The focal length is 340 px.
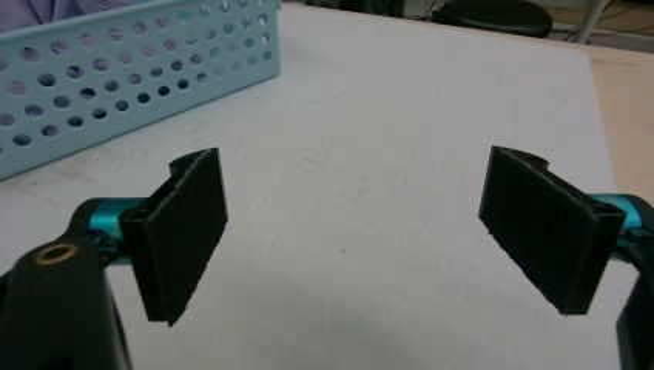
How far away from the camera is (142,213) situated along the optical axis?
7.0cm

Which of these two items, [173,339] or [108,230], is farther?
[173,339]

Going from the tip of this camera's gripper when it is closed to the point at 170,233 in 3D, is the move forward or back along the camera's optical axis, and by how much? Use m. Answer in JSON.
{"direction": "back", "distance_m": 0.038}

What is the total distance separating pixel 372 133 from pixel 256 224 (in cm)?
10.9

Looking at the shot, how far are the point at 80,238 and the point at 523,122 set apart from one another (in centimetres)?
27.7

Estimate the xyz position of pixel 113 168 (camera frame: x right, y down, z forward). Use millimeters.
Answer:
(-142, -11, 222)

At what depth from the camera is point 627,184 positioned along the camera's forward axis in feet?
0.679

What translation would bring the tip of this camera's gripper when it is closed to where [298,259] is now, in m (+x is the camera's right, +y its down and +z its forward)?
(-0.023, 0.032, 0.059)

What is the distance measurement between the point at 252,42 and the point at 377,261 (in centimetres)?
20.5

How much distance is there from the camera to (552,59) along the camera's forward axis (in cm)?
32.3

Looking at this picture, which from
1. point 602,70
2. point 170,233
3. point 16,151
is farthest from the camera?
point 602,70

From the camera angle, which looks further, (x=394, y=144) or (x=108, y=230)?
(x=394, y=144)

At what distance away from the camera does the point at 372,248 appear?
176 millimetres

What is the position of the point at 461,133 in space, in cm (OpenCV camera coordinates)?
(9.8, -3.7, 24.3)

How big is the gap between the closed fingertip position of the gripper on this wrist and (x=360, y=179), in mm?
100

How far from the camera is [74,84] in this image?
209 millimetres

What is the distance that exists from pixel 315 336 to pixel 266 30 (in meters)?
0.235

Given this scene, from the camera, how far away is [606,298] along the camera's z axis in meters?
0.155

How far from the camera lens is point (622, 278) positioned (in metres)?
0.162

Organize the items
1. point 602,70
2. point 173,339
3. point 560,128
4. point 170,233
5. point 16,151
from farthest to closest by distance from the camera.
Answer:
point 602,70, point 560,128, point 16,151, point 173,339, point 170,233

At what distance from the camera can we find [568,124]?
0.250 meters

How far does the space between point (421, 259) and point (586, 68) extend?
28.0 cm

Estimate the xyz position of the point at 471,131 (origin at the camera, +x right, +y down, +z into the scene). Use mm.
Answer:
(106, -39, 245)

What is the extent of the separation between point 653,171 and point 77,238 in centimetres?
30.0

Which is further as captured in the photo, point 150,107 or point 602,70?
point 602,70

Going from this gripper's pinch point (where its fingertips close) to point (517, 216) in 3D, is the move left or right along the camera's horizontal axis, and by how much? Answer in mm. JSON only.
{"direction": "right", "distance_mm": 42}

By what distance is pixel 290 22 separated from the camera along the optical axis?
400 mm
